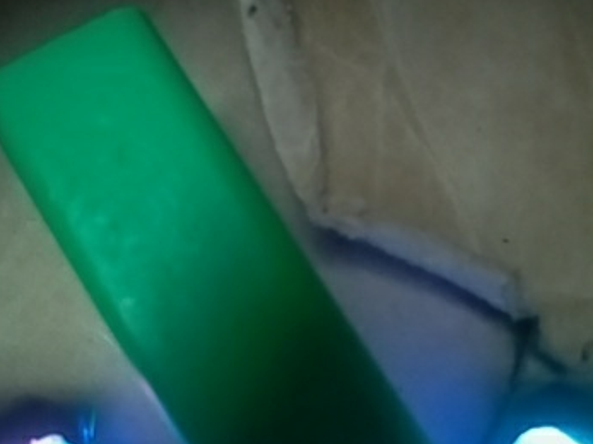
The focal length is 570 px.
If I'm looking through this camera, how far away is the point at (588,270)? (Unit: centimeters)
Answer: 7.0 cm
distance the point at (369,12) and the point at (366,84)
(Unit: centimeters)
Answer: 1.0 cm
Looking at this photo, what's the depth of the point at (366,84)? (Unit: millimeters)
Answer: 71 mm
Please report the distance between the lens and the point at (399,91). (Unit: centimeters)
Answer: 7.1 cm
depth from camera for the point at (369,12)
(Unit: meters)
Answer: 0.072 m
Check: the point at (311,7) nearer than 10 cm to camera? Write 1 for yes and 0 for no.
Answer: 1
